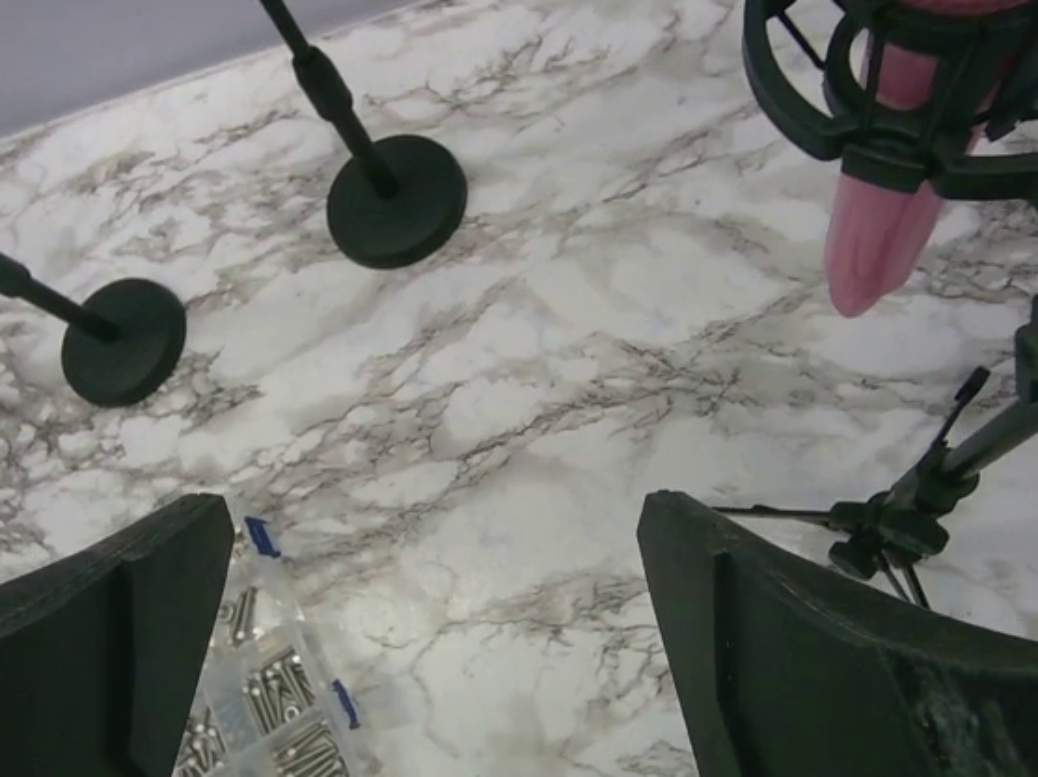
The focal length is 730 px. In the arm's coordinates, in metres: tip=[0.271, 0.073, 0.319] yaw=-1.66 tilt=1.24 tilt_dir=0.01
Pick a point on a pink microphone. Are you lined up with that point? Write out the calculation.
Pink microphone: at (884, 226)
Where the gripper would land, going straight down: (607, 623)
Gap right in the picture ≈ 0.121 m
Gap up in the picture ≈ 0.102 m
Picture right, in the arm's axes = (cos(yaw), sin(yaw)) = (cos(-1.66), sin(-1.66)) = (-0.089, -0.996)
Picture up, in the arm's axes = (-sin(yaw), cos(yaw)) = (0.996, -0.089)
Move = gap right × picture right + gap up × picture up = 0.121 × (-0.089, -0.996) + 0.102 × (0.996, -0.089) = (0.091, -0.130) m
Goal = tip + move = (0.271, 0.073) + (0.091, -0.130) = (0.362, -0.057) m
Distance to move = √(0.091² + (-0.130)²) = 0.159 m
Lined up (within 0.02 m)? 0.159 ≥ 0.02, so no
